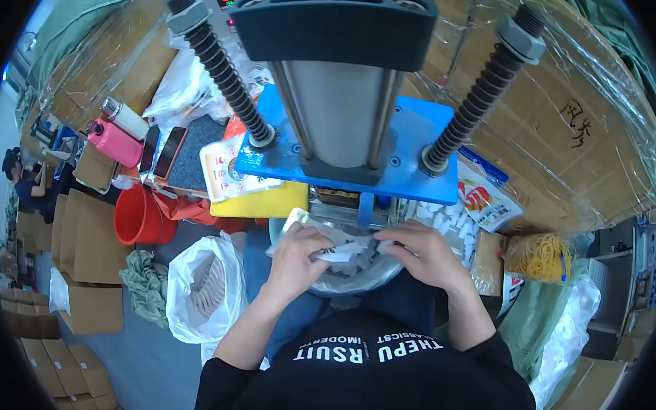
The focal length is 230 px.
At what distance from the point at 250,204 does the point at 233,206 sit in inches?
1.50

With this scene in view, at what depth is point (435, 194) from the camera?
0.669ft

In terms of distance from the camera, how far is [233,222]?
0.95 m

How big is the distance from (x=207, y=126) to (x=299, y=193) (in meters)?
0.35

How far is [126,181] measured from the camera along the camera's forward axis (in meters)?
0.87

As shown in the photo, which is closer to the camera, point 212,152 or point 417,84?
point 417,84

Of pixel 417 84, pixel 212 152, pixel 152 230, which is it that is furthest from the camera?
pixel 152 230

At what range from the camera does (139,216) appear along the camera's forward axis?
35.42 inches

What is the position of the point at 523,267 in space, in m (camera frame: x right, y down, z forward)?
(0.333, 0.112, 0.271)

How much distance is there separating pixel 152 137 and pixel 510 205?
91.2 cm

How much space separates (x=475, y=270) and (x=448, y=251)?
0.590ft

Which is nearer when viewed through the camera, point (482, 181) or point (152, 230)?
point (482, 181)

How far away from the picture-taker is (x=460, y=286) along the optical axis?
0.823ft

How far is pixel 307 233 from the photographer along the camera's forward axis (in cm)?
32.0

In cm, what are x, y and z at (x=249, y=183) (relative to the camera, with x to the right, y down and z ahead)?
(-15.7, -4.2, 43.7)

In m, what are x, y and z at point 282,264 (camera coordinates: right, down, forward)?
(-0.061, 0.079, 0.294)

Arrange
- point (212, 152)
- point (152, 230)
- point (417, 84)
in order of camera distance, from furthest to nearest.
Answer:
point (152, 230) → point (212, 152) → point (417, 84)

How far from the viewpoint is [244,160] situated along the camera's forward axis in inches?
8.99

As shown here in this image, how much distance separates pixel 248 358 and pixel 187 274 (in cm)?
58.2

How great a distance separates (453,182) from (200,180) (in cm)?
51.4

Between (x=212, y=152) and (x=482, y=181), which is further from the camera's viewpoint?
(x=212, y=152)

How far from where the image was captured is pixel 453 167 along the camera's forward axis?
207 millimetres

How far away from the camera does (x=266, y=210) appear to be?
1.419 feet
